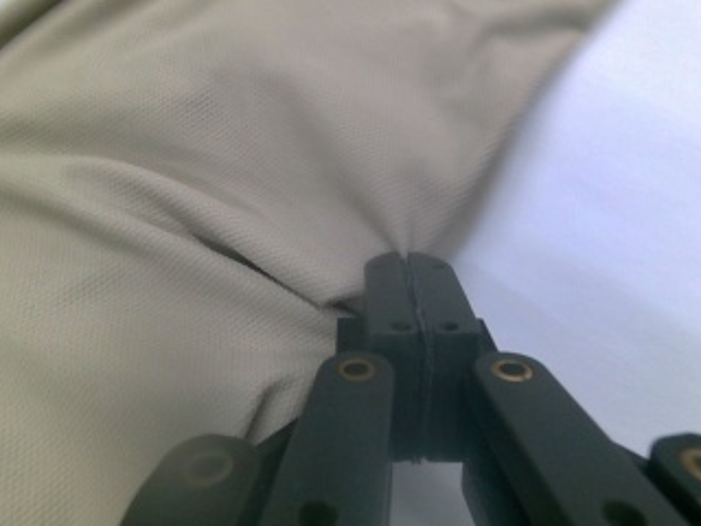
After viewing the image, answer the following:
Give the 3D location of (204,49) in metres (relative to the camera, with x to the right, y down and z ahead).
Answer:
(-0.039, -0.057, 0.126)

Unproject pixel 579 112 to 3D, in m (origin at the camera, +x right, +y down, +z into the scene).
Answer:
(0.066, -0.043, 0.136)

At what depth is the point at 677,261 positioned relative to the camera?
120 millimetres

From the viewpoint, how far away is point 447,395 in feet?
0.251

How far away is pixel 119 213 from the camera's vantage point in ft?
0.346

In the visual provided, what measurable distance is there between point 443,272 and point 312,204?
0.035 meters

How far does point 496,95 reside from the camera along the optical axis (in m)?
0.120

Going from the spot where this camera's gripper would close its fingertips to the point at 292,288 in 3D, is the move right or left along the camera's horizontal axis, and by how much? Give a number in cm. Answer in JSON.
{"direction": "left", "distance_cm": 2.3}

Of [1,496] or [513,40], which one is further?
[513,40]

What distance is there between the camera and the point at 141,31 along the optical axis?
5.71 inches

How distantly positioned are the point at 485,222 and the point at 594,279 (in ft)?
0.123

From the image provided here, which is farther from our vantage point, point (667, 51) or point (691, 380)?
point (667, 51)

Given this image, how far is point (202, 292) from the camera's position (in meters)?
0.098

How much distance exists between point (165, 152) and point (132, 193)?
0.045ft

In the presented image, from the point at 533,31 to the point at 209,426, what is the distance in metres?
0.137

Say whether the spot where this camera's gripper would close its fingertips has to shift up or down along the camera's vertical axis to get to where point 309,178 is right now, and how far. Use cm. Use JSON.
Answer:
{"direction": "up", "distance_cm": 2.6}

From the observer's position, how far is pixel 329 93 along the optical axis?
0.380 ft

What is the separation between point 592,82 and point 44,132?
15.1cm

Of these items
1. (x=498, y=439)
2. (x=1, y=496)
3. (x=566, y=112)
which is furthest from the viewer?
(x=566, y=112)

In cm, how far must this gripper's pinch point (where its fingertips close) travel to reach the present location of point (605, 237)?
5.8

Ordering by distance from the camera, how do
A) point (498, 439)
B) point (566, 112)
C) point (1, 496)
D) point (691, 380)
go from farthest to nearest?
1. point (566, 112)
2. point (691, 380)
3. point (1, 496)
4. point (498, 439)

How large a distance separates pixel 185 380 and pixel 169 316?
13 mm

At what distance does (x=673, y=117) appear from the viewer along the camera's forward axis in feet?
0.441

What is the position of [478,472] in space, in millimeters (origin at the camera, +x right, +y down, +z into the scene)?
(19, 31, 70)

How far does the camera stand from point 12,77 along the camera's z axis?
13.2cm

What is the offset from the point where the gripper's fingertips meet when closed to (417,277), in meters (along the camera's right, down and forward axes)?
(0.002, -0.004, -0.021)

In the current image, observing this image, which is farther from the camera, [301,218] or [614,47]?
[614,47]
